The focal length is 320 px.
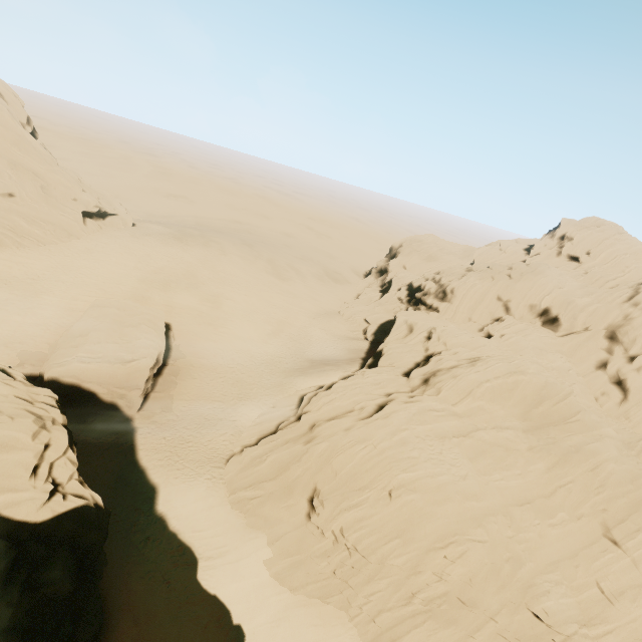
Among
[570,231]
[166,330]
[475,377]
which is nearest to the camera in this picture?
[475,377]

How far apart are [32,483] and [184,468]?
12.4m

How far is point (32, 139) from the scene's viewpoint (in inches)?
1533

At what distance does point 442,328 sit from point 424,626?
2471cm

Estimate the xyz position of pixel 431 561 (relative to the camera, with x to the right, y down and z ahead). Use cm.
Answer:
(630, 1365, 1823)

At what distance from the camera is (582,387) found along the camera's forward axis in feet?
102

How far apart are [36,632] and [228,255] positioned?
47256 mm

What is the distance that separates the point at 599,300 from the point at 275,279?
142 feet

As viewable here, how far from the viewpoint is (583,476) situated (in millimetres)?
22672

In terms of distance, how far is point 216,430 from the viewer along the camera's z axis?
27688mm

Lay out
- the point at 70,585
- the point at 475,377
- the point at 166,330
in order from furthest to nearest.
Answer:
1. the point at 166,330
2. the point at 475,377
3. the point at 70,585

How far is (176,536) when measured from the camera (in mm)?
20891

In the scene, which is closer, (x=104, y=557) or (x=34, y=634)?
(x=34, y=634)

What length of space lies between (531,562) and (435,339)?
19563 millimetres

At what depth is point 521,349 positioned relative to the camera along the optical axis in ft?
107

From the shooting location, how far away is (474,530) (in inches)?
733

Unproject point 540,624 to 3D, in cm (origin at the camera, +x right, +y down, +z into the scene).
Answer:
(1339, 1854, 1961)

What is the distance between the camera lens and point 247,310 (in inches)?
1720

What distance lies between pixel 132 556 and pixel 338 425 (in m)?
14.8

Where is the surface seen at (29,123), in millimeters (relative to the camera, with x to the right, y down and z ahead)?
(-39064, -26424, 43031)

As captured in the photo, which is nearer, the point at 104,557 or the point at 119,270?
the point at 104,557

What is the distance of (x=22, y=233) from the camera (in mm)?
36125
